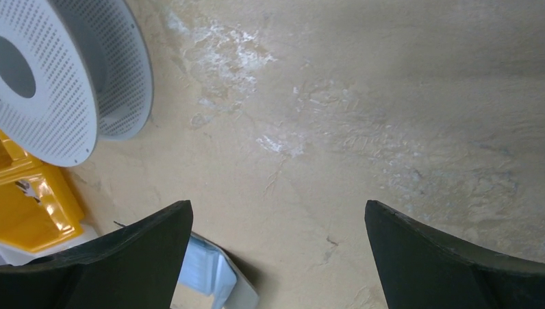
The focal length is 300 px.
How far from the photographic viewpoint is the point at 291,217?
304mm

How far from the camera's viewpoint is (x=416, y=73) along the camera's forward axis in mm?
195

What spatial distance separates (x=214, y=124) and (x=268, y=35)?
0.336 ft

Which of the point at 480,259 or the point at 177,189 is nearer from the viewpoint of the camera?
the point at 480,259

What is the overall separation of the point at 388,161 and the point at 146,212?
13.04 inches

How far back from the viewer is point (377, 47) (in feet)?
0.649

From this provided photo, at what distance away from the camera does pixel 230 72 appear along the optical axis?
10.02 inches

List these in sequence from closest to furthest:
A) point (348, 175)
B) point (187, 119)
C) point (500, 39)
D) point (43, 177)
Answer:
point (500, 39) < point (348, 175) < point (187, 119) < point (43, 177)

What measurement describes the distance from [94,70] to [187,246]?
0.231 meters

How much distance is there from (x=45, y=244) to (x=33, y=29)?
0.345 metres

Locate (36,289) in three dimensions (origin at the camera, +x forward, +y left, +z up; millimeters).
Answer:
(55, 43, -25)

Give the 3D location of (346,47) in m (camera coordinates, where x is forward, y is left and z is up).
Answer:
(0.206, -0.052, 0.075)

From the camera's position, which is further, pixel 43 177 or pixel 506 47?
pixel 43 177

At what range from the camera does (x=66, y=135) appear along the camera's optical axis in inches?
11.07

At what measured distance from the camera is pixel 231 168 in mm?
307

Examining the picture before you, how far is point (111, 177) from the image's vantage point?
407mm

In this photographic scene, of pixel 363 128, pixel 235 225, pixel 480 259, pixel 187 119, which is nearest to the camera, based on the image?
pixel 480 259

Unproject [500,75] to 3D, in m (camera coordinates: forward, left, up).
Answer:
(0.176, -0.139, 0.049)

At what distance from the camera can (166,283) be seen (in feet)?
0.376

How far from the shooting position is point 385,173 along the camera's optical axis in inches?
9.37

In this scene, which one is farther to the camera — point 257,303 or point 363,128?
point 257,303

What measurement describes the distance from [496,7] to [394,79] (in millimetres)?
66
